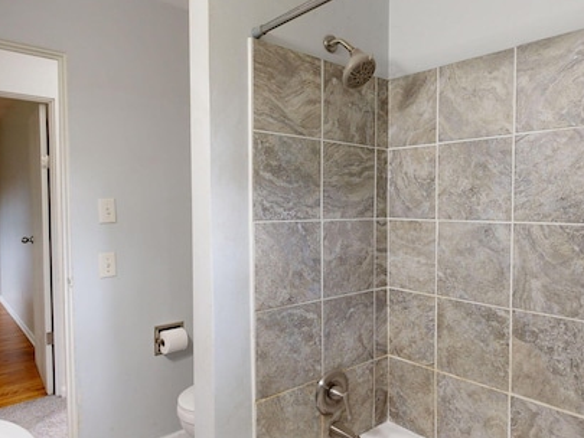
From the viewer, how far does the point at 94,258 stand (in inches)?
78.0

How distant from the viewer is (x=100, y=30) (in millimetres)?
1973

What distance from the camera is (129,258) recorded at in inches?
82.0

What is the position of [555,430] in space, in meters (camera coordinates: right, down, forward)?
(0.76, 0.61, 1.03)

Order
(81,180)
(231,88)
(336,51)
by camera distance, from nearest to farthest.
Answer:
(231,88)
(336,51)
(81,180)

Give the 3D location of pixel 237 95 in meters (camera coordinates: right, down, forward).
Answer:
(-0.15, -0.35, 1.11)

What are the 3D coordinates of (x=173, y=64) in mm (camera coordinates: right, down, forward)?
(-636, -852, 2197)

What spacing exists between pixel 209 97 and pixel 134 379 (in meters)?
1.68

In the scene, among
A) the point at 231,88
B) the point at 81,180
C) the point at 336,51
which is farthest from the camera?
the point at 81,180

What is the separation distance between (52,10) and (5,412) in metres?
2.40

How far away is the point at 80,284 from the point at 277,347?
121 centimetres

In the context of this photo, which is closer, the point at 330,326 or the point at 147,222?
the point at 330,326

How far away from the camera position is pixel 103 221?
2.00 meters

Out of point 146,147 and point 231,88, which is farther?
point 146,147

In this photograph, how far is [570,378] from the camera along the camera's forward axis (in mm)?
1005

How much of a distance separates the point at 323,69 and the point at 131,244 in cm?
138

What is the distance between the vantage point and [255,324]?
3.79 feet

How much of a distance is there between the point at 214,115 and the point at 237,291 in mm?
495

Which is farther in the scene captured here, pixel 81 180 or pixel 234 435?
pixel 81 180

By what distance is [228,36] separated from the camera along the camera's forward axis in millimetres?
1092

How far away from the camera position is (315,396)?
4.17ft

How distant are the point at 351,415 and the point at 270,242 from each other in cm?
73

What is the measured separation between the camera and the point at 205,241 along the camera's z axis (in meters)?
1.10
